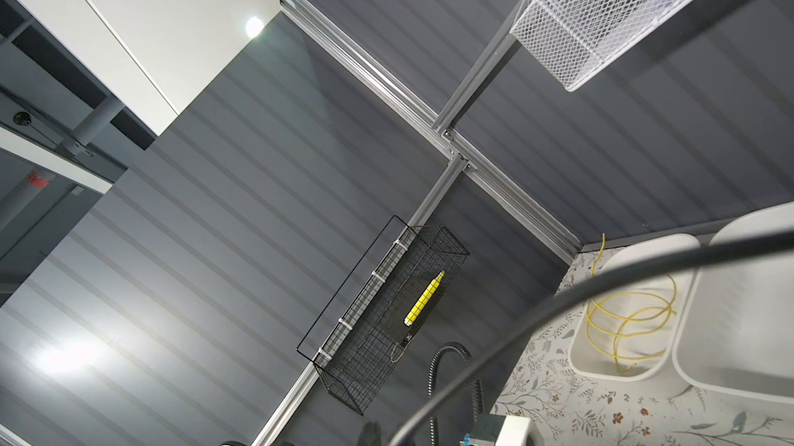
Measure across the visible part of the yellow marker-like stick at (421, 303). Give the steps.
Real size ≈ 12.3 cm
Edges: (406, 325), (443, 271)
Apparent size = √((443 − 406)² + (325 − 271)²) = 65 px
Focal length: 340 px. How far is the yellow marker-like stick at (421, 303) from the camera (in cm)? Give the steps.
Distance from the camera = focal length × real size ÷ apparent size = 340 × 12.3 ÷ 65 = 64.3 cm
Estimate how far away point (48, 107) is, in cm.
212.2
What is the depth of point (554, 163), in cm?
72.3
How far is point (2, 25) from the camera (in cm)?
172.4
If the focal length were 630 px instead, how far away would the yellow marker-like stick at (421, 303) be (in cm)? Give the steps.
Distance from the camera = focal length × real size ÷ apparent size = 630 × 12.3 ÷ 65 = 119.2 cm
